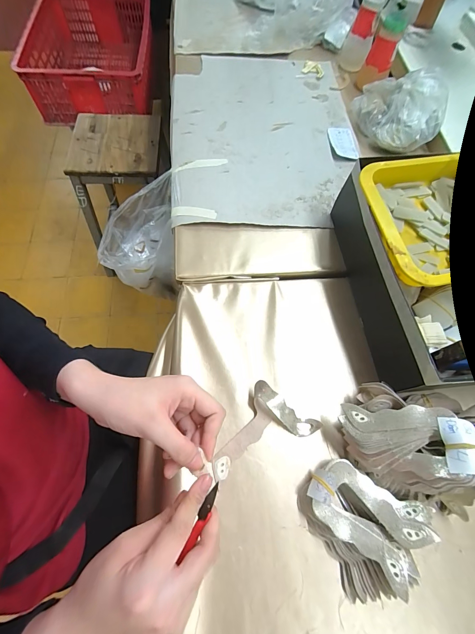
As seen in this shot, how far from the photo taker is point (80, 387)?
24.8 centimetres

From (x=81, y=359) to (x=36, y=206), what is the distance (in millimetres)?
1452

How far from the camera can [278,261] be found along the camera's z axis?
475mm

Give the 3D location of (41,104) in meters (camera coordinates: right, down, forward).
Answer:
(-0.678, -0.734, 0.989)

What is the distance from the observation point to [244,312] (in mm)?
442

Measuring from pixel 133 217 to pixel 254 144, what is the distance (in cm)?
28.5

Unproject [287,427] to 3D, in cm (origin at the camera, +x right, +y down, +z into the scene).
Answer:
(6.5, 14.4, 37.4)

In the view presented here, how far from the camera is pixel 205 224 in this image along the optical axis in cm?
48.9

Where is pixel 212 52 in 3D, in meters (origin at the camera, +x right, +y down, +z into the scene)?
(-0.059, -0.628, 0.678)

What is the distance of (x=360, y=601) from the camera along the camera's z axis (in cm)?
30.6

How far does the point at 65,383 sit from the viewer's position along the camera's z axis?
0.25 meters

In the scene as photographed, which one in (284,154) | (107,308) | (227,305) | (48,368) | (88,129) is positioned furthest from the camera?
(107,308)

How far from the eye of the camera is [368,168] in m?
0.39

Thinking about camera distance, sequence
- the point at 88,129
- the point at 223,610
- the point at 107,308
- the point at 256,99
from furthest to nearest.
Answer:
the point at 107,308
the point at 88,129
the point at 256,99
the point at 223,610

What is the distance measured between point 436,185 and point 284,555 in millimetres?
538

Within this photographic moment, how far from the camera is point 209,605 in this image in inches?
11.91

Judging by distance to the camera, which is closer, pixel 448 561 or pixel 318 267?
pixel 448 561

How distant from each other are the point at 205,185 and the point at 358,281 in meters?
0.32

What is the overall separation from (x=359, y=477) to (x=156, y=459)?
25.4 centimetres

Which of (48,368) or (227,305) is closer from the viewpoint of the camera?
(48,368)

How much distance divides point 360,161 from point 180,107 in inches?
16.68

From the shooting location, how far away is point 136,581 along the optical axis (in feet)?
0.63

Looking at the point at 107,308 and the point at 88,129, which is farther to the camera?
the point at 107,308
